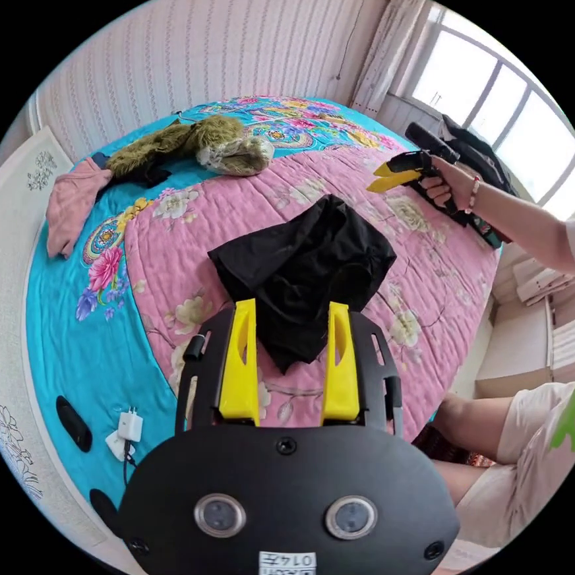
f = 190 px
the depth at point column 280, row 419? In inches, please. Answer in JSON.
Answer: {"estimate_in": 8.7}
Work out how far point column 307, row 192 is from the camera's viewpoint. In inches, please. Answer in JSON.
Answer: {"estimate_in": 17.4}
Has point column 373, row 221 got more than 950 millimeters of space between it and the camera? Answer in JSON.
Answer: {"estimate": false}
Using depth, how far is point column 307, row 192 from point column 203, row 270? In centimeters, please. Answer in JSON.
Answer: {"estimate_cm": 31.9}
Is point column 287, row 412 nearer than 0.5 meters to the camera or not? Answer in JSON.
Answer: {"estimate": true}
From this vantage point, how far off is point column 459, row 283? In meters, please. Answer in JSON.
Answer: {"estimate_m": 0.398}
